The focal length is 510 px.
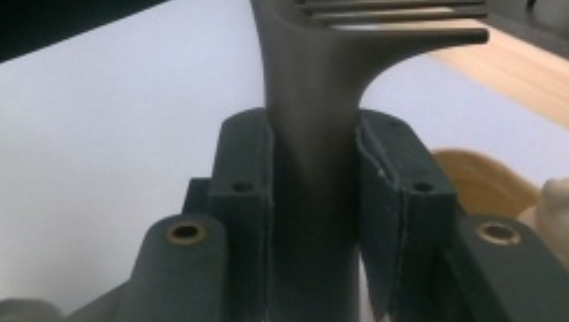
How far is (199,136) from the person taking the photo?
14.31 inches

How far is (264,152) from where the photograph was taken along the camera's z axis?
0.081 metres

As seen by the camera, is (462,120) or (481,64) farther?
(481,64)

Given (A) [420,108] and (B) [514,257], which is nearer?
(B) [514,257]

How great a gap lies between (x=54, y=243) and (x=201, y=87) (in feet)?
0.544

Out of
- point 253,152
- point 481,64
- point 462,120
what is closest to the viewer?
point 253,152

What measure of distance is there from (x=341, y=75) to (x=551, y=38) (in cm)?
180.2

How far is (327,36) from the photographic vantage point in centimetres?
7.9

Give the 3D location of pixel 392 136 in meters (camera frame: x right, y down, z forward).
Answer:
(0.018, -0.004, 0.086)

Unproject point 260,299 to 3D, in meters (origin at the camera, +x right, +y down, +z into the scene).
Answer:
(-0.004, 0.020, 0.076)

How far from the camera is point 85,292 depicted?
27.8cm

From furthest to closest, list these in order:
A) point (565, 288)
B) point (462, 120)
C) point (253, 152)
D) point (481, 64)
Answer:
point (481, 64) > point (462, 120) > point (253, 152) > point (565, 288)

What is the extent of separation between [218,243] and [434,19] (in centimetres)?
4.9

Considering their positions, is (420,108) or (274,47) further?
(420,108)

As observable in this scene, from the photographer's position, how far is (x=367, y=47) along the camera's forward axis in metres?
0.081

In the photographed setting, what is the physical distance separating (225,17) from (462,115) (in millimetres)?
252

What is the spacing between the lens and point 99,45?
0.475 metres

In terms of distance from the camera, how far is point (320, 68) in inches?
3.20

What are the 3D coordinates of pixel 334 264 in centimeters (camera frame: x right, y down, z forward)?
(0.8, 1.7, 8.5)

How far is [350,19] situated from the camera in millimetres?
82

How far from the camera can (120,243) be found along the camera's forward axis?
300mm

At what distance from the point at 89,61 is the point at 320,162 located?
42.5cm

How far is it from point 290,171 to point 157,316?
3.6 cm
